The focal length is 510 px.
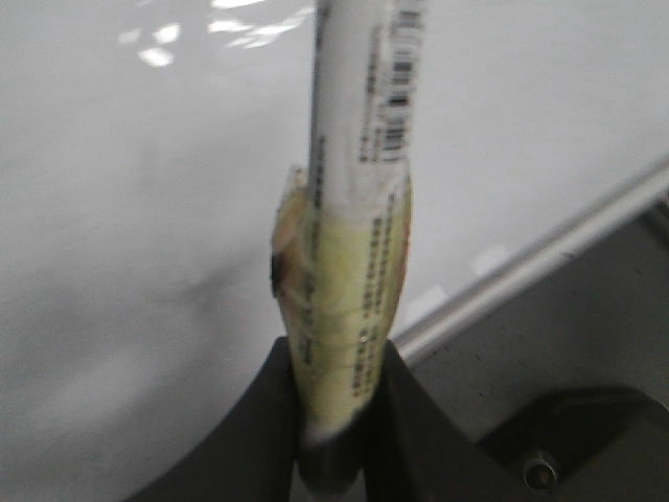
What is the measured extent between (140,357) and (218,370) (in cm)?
3.0

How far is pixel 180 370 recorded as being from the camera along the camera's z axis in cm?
19.1

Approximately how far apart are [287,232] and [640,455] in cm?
88.4

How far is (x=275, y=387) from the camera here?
0.09 metres

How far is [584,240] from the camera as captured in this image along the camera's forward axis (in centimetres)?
24.7

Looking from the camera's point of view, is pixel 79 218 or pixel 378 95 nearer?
pixel 378 95

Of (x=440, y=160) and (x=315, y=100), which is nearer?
(x=315, y=100)

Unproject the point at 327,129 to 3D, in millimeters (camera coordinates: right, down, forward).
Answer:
(-1, -14, 73)

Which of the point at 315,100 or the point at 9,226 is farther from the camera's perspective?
the point at 9,226

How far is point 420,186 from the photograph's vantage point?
0.20 metres

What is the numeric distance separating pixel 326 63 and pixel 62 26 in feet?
0.32

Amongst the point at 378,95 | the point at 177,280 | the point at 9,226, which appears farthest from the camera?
the point at 177,280

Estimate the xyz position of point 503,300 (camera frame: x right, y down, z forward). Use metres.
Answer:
(0.079, 0.033, 0.243)

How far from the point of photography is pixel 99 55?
0.14 m

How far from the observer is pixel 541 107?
20.7cm

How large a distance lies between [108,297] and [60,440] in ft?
0.20

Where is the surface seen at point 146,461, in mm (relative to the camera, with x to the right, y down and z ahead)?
(-73, 90, 202)

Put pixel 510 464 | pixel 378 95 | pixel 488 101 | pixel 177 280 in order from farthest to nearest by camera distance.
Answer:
1. pixel 510 464
2. pixel 488 101
3. pixel 177 280
4. pixel 378 95

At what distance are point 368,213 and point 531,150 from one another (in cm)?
16.0

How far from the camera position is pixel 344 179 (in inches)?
2.94

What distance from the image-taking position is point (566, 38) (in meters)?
0.20

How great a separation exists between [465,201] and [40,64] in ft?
0.51

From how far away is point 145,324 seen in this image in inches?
6.96
